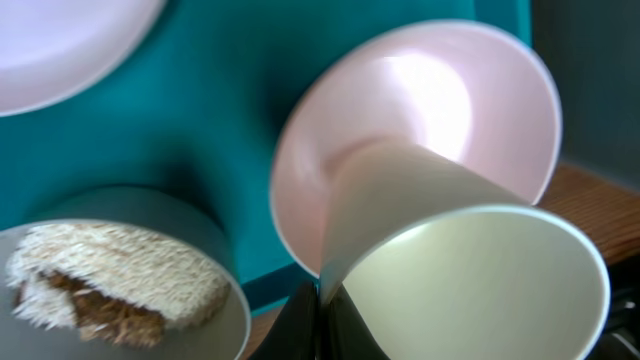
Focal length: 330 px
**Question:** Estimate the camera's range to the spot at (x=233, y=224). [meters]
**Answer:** Approximately 0.181 m.

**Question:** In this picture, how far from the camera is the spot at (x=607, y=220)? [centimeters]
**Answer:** Approximately 22.5 cm.

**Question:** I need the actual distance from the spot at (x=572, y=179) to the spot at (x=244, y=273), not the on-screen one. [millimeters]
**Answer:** Approximately 213 mm.

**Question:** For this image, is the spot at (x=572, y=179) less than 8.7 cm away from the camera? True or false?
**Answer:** False.

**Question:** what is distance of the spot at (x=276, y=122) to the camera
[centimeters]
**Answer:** Approximately 15.7 cm.

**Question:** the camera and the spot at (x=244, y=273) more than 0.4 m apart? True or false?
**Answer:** False.

